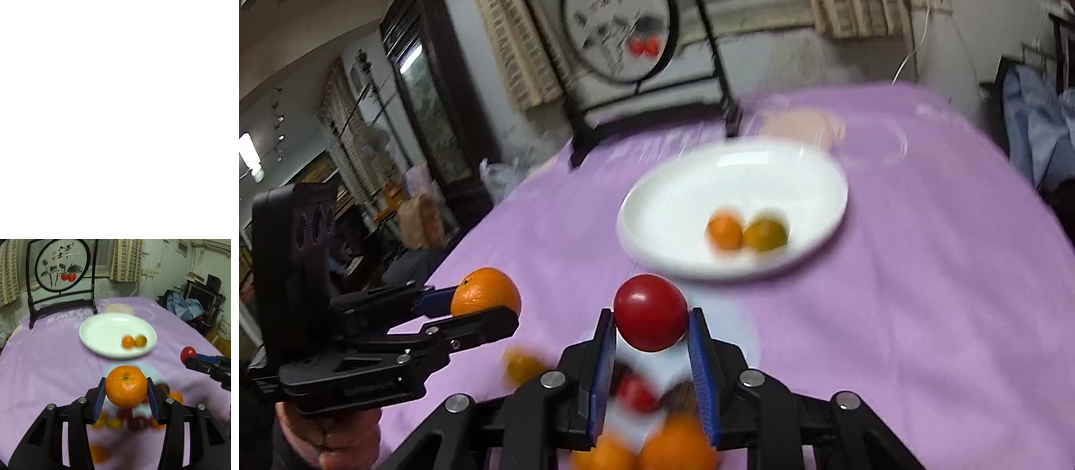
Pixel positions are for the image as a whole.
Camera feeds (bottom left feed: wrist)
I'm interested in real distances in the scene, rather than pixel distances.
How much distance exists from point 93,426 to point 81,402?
129 millimetres

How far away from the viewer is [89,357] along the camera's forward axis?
0.976 ft

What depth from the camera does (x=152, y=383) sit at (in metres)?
0.10

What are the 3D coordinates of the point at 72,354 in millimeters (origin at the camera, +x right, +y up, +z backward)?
(-125, -1, -299)

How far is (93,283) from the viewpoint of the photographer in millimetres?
451

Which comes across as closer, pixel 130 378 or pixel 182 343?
pixel 130 378

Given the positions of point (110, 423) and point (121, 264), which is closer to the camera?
point (110, 423)

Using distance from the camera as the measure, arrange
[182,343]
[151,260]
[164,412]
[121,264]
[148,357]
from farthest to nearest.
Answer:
1. [151,260]
2. [121,264]
3. [182,343]
4. [148,357]
5. [164,412]

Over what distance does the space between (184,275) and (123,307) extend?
1461 mm

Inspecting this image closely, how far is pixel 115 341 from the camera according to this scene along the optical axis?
349 millimetres

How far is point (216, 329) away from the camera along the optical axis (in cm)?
90.5

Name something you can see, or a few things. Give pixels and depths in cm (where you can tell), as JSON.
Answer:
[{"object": "white plate", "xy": [99, 335], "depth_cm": 36.8}, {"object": "small orange", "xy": [98, 454]}, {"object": "black stand", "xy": [62, 279], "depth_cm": 38.0}]

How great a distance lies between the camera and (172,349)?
0.34 meters

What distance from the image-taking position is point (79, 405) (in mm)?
70

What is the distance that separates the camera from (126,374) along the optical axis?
100 millimetres

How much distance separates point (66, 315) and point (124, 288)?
36.39 inches

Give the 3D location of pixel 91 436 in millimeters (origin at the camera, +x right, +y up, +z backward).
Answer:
(-47, -149, -155)

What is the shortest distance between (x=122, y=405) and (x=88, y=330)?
319 millimetres
